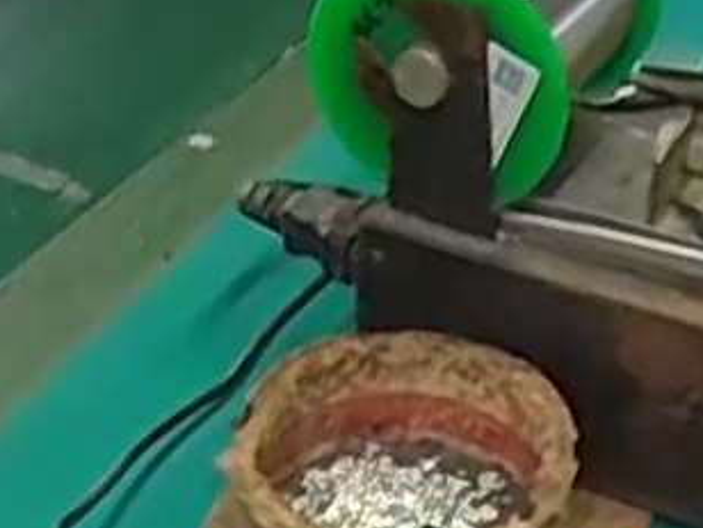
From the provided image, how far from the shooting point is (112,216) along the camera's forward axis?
1.570 ft

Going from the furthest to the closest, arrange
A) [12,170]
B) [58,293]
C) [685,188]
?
[12,170], [58,293], [685,188]

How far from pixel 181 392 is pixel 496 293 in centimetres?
12.6

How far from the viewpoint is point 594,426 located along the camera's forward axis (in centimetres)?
36.5

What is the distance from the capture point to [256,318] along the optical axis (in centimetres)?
45.8

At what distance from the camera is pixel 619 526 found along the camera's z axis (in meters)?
0.366

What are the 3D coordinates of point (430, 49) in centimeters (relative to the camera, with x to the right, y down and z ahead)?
(1.9, -5.1, 34.0)

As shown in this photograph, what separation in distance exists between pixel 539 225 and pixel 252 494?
0.102 metres

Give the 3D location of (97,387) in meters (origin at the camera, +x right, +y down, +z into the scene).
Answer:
(-0.078, 0.038, 0.433)

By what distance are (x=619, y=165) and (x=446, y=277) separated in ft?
0.199

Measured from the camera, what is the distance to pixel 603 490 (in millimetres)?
377

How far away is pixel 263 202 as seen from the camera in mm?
417

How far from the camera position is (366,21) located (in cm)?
34.8

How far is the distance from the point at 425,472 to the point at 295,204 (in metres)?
0.085

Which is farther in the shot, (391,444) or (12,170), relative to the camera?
(12,170)

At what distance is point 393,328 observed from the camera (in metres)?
0.383

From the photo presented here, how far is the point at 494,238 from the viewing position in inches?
14.23

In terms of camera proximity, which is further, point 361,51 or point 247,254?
point 247,254

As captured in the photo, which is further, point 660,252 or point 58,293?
point 58,293

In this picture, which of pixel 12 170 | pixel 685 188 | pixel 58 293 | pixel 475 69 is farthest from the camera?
pixel 12 170

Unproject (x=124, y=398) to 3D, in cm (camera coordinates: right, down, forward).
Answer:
(-7.0, 4.2, 43.4)

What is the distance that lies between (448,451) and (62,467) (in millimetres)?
116
